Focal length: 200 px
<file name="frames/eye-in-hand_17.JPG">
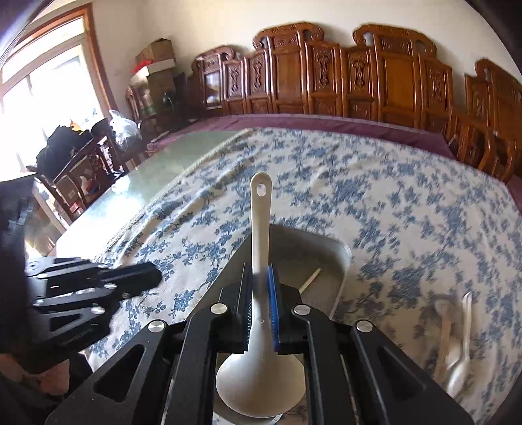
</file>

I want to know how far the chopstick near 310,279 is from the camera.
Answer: 23.6cm
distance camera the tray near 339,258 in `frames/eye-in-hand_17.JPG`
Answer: 21.5cm
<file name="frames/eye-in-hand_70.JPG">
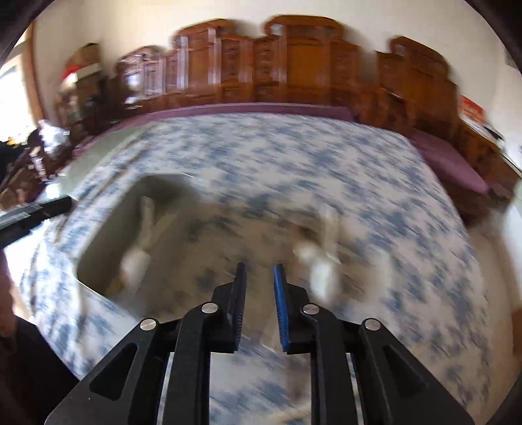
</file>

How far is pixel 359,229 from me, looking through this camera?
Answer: 26.8cm
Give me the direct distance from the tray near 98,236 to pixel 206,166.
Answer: 25.5cm
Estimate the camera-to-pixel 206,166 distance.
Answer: 39.9cm
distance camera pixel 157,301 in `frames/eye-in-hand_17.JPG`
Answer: 25.0cm
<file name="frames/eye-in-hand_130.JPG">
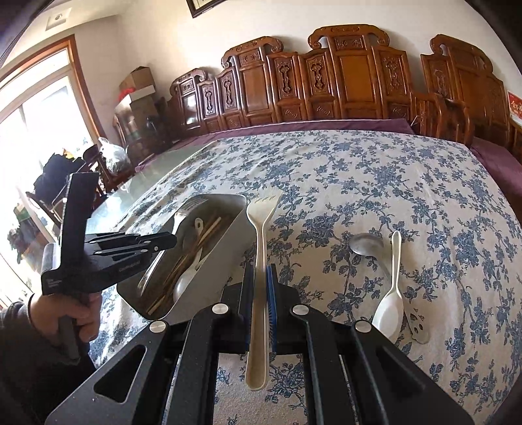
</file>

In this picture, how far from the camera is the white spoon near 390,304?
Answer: 14.8cm
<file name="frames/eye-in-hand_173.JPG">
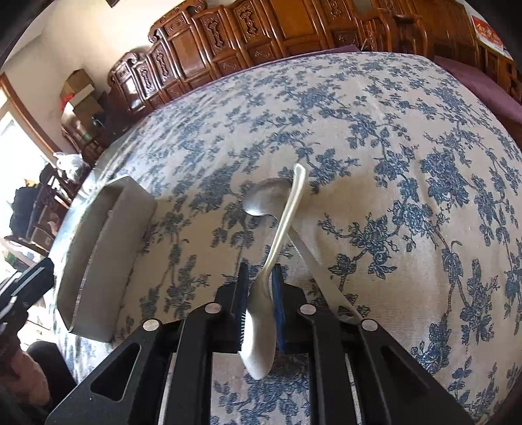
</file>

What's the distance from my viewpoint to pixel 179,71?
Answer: 103.3cm
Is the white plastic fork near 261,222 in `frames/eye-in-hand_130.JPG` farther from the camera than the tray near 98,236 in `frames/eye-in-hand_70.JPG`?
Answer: Nope
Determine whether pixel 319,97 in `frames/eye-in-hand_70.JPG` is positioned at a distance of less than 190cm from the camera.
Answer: Yep
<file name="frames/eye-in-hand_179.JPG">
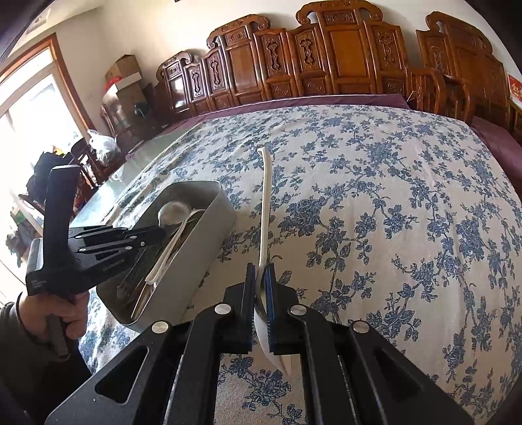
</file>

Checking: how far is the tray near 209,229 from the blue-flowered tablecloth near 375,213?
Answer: 19.9cm
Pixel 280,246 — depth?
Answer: 22.5cm
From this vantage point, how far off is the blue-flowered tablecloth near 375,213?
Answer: 21.5cm
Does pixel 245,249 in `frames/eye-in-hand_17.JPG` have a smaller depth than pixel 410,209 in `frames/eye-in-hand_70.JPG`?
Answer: Yep
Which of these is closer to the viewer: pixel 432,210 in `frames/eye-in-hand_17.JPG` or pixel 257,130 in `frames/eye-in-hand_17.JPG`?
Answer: Pixel 432,210 in `frames/eye-in-hand_17.JPG`
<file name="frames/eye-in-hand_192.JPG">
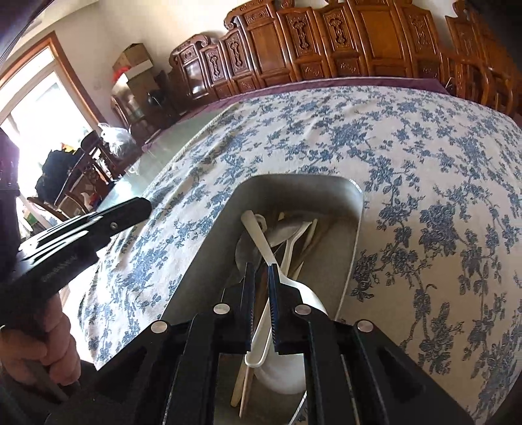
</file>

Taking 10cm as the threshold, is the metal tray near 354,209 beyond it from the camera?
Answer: Yep
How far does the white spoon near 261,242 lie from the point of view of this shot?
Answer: 17.4cm
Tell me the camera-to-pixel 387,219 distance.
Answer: 17.3cm
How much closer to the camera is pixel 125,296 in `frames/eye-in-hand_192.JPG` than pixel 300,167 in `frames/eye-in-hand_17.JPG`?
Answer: 19.7cm
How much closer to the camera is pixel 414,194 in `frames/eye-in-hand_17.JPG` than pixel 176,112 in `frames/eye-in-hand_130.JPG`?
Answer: 137.4cm
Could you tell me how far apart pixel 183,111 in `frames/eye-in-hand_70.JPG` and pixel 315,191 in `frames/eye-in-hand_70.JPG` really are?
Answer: 124.2cm
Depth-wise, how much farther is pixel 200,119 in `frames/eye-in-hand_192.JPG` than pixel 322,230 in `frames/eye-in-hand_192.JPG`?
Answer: 48.2cm
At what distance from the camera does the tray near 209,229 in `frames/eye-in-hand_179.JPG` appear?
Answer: 22.5cm
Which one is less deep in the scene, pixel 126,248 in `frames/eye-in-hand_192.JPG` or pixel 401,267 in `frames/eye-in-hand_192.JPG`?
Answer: Pixel 401,267 in `frames/eye-in-hand_192.JPG`
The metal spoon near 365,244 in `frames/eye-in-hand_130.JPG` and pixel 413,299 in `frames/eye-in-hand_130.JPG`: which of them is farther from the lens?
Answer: The metal spoon near 365,244 in `frames/eye-in-hand_130.JPG`
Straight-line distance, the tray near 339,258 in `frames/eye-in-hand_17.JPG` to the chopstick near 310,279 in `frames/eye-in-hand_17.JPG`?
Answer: 4.7cm
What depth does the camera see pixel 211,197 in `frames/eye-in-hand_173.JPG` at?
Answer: 20.4cm
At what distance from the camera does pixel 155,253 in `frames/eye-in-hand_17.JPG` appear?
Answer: 32.5cm
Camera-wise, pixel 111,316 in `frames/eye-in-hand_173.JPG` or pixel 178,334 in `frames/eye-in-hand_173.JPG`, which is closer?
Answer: Pixel 178,334 in `frames/eye-in-hand_173.JPG`
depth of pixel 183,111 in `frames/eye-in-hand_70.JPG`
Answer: 115.4cm
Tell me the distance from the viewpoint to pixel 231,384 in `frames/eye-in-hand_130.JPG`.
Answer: 14.4cm
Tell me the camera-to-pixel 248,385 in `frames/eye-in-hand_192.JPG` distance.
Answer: 12.2cm
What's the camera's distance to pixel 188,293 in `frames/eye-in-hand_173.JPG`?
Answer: 15.2cm
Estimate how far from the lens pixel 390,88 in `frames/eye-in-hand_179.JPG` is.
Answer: 75.5cm
